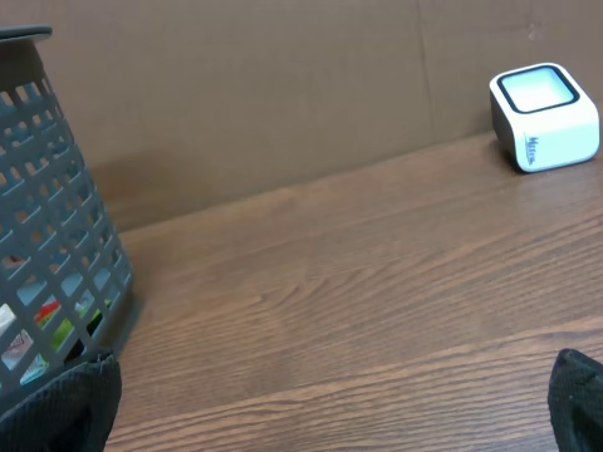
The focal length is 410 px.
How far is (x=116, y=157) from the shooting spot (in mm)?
630

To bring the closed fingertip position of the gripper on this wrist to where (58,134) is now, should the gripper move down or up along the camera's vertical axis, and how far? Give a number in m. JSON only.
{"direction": "up", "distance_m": 0.112}

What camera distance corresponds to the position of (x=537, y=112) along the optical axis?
0.432 meters

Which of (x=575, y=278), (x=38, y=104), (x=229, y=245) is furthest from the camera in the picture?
(x=229, y=245)

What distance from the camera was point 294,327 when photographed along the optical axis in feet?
1.178

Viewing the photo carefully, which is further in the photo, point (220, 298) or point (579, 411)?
point (220, 298)

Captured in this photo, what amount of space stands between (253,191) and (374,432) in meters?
0.453

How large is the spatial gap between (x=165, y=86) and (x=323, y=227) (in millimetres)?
303

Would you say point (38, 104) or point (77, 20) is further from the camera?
point (77, 20)

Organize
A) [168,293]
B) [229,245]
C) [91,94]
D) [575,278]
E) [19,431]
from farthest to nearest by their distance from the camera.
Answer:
[91,94]
[229,245]
[168,293]
[575,278]
[19,431]

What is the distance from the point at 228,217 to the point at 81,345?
0.284m

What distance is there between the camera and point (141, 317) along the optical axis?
44.8 cm

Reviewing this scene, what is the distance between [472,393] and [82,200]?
1.191ft

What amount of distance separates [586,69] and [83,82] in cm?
70.2

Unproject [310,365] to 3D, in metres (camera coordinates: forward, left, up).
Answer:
(0.316, -0.008, -0.109)

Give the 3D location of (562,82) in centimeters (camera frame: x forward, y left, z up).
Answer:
(45.1, -30.3, 16.7)

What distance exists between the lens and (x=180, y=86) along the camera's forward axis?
0.577 meters

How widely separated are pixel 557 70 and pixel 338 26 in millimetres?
276

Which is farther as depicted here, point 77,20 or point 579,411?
point 77,20

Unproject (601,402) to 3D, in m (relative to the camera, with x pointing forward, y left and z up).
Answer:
(0.069, -0.054, -0.032)

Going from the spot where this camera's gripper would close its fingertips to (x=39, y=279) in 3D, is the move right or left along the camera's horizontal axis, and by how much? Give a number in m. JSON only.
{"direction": "left", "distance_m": 0.198}

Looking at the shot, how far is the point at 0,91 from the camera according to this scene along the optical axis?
0.307m

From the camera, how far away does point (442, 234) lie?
0.408 meters

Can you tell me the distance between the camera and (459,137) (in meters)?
0.597

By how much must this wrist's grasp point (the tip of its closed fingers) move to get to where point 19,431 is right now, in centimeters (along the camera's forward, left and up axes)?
(-2.7, 5.1, 0.1)

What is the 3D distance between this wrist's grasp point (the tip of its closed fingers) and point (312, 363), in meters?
0.235

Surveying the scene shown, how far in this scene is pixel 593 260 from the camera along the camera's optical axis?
0.315 meters
